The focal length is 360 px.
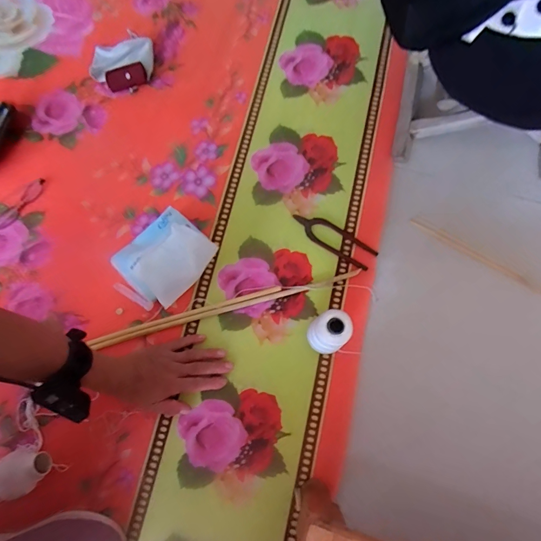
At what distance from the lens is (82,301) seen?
58.9 cm

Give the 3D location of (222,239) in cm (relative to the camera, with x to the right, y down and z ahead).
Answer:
(-8.3, -5.2, 61.5)

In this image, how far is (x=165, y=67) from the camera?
712 millimetres

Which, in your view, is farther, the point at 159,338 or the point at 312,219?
the point at 312,219

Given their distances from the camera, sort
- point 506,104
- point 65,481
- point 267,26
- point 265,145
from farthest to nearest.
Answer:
point 267,26 → point 265,145 → point 65,481 → point 506,104

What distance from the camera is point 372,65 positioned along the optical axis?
2.276 ft

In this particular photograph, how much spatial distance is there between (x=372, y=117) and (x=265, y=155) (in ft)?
0.681

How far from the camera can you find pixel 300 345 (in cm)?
55.6

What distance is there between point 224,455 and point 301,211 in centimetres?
41.1

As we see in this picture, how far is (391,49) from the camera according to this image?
698mm

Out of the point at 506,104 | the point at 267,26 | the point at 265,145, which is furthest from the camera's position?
the point at 267,26

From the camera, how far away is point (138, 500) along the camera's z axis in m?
0.500

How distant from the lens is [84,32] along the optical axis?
2.398 ft

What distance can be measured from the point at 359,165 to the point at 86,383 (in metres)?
0.557

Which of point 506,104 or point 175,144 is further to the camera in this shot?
point 175,144

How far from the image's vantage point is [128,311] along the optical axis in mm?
582

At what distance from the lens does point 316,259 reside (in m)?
0.599

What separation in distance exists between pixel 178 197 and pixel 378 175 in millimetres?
356

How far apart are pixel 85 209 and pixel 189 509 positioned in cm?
51.7

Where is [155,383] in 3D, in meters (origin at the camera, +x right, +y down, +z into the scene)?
(-0.170, 0.168, 0.519)

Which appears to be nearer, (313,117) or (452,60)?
(452,60)

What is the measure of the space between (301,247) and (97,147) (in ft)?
1.380

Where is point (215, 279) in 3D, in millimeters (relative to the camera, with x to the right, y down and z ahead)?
(-92, 16, 596)
